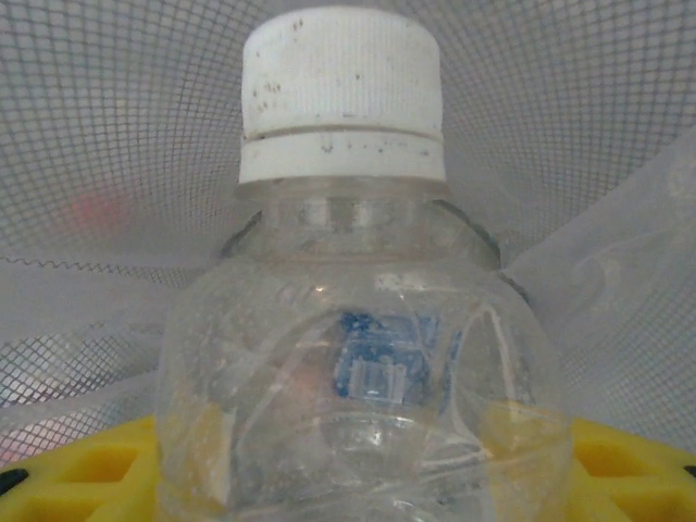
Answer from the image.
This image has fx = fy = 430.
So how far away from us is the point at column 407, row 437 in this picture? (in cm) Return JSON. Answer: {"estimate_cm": 5.8}
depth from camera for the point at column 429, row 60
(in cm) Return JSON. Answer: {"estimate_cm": 7.5}
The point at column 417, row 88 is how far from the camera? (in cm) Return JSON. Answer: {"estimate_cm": 7.3}
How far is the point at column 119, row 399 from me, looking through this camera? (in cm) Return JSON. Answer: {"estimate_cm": 19.5}
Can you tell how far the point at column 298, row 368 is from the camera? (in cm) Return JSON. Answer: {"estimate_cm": 6.0}
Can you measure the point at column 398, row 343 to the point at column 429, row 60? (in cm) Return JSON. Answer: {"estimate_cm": 5.0}
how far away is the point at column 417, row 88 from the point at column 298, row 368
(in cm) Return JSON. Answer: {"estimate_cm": 5.0}
